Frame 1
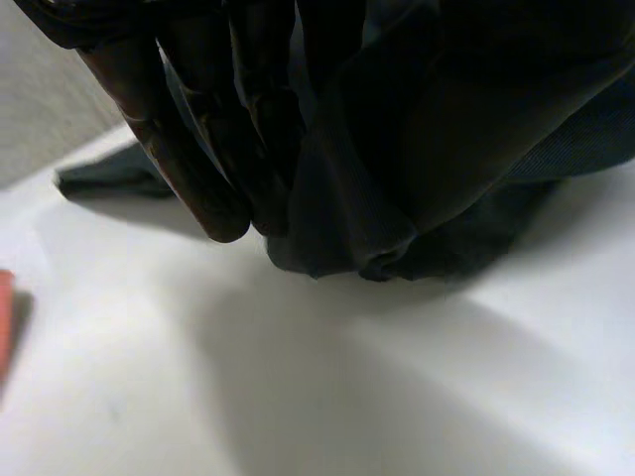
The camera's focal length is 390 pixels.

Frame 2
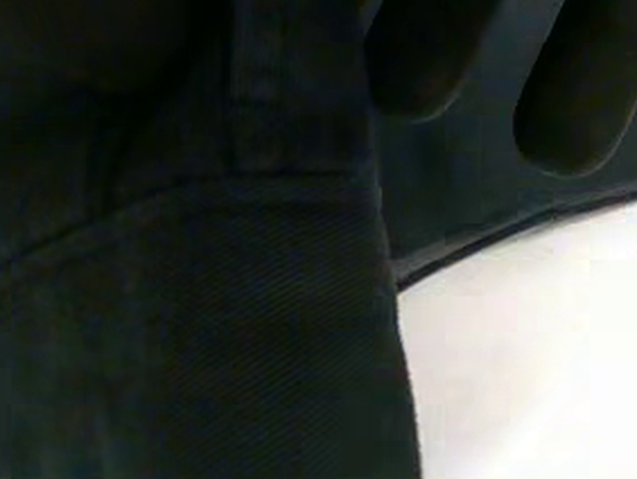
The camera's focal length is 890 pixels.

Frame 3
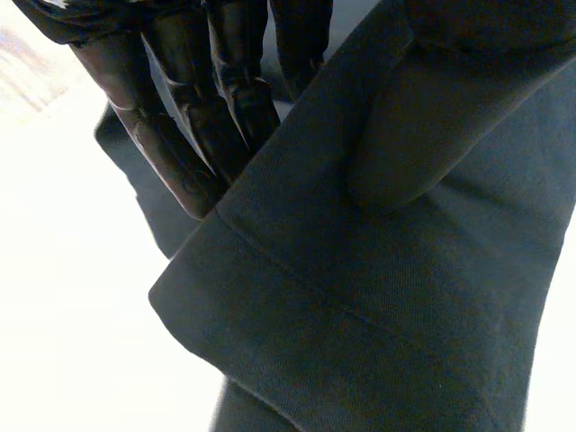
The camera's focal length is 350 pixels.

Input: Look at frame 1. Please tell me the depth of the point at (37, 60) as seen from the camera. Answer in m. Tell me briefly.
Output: The range from the camera to the point at (37, 60) is 0.492 meters.
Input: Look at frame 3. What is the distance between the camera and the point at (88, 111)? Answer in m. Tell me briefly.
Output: The z-distance from the camera to the point at (88, 111) is 0.504 meters.
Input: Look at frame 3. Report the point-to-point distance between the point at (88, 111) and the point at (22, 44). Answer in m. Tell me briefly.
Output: Measured point to point, the point at (88, 111) and the point at (22, 44) are 0.172 meters apart.
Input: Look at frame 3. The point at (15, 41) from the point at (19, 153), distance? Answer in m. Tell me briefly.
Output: From the point at (15, 41) to the point at (19, 153) it is 0.190 meters.
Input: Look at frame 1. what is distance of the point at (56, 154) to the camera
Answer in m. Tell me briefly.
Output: In camera coordinates, the point at (56, 154) has a depth of 0.535 meters.
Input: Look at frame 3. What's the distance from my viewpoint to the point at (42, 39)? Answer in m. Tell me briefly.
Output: The point at (42, 39) sits 0.557 meters from the camera.
